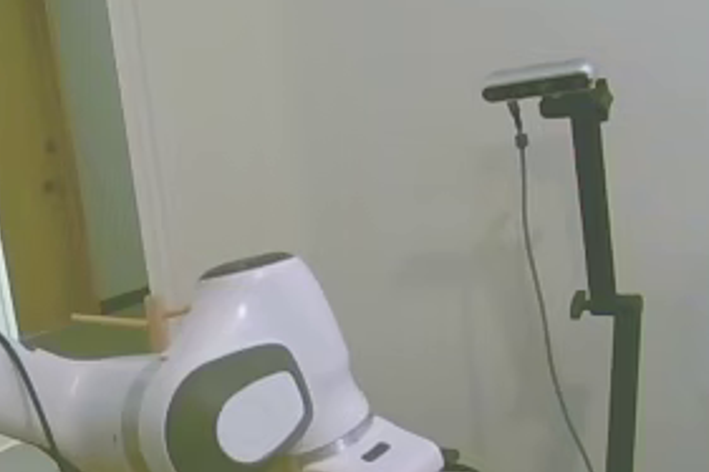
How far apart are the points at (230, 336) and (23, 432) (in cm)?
15.2
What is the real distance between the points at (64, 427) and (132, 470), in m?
0.065
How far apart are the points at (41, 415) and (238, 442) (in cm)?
14.2
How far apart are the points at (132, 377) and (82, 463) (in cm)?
7.8
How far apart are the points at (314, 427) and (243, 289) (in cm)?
10.5
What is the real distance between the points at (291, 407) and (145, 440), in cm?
9.4
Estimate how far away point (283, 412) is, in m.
0.618
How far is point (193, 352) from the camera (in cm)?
61.7
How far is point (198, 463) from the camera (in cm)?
59.3
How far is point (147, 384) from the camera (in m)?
0.620
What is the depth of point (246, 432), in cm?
60.2
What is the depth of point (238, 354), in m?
0.615
